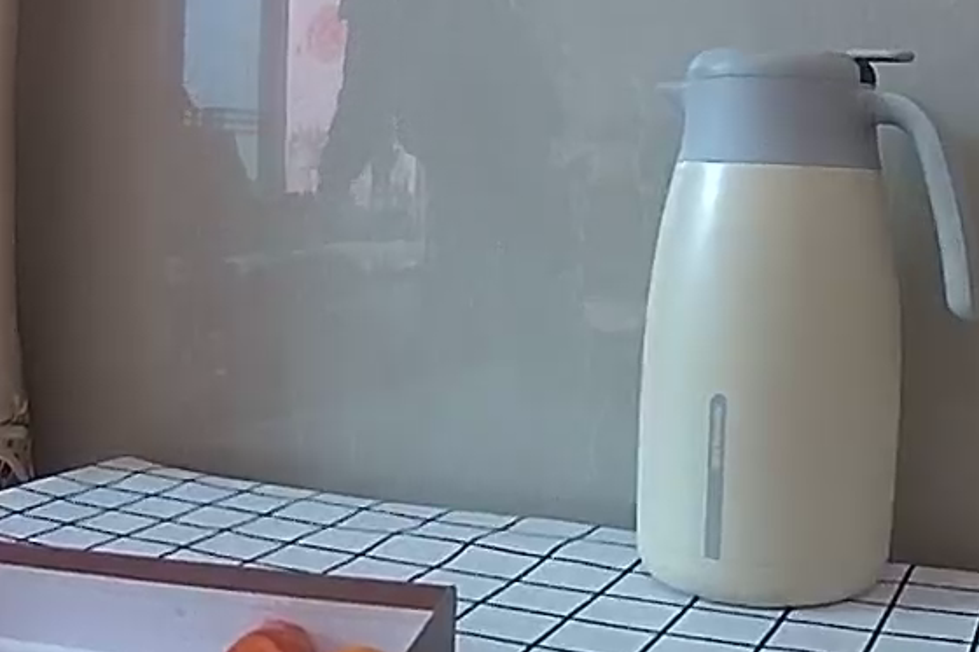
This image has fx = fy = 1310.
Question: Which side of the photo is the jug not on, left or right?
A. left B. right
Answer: A

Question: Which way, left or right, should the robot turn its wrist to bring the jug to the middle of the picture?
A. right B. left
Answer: A

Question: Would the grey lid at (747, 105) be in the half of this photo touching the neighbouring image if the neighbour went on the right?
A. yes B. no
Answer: A

